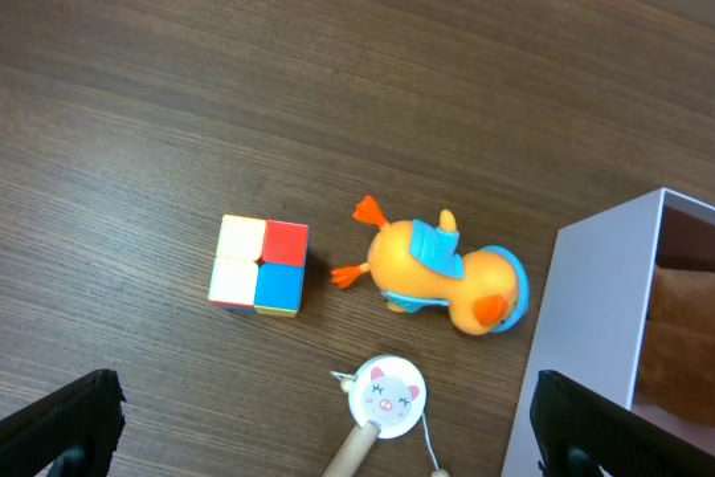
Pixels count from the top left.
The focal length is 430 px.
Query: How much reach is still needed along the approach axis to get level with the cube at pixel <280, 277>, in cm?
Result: Around 13.3 centimeters.
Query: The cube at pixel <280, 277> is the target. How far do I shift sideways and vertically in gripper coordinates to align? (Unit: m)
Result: Left by 0.026 meters / down by 0.051 meters.
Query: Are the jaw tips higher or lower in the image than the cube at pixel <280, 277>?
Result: Lower.
